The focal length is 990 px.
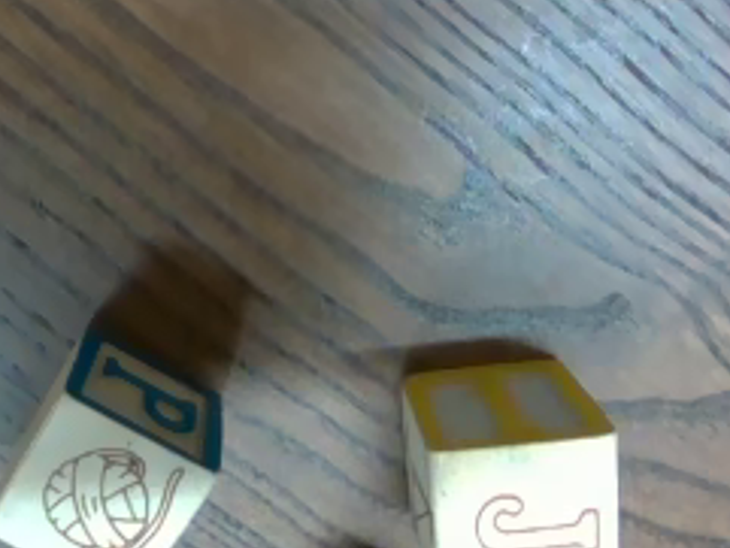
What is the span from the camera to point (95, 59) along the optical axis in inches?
6.52

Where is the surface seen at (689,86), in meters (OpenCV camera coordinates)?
(0.054, -0.032, 0.180)

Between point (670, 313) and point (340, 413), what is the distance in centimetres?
6.3

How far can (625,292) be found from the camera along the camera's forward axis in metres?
0.191

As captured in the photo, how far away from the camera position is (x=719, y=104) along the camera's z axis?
0.182 metres

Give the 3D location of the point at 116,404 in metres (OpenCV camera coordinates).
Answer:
(-0.042, 0.022, 0.161)

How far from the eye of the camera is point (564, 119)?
0.588 ft

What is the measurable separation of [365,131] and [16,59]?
0.062 m

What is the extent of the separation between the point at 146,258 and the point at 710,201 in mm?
101

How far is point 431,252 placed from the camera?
184mm

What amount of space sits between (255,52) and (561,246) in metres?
0.065

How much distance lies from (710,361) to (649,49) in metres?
0.060

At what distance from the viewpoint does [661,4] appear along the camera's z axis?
0.175 m

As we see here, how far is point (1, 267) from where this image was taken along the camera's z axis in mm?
175

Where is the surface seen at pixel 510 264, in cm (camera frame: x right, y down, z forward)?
(2.5, -0.2, 18.7)

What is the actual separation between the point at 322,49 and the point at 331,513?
91mm

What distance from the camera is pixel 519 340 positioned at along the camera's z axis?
19.1 cm

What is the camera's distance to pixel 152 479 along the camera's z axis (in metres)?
0.158
